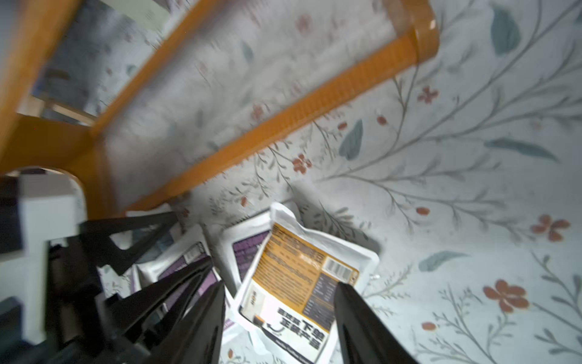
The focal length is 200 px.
Point to a yellow-orange bag. -> 299,283
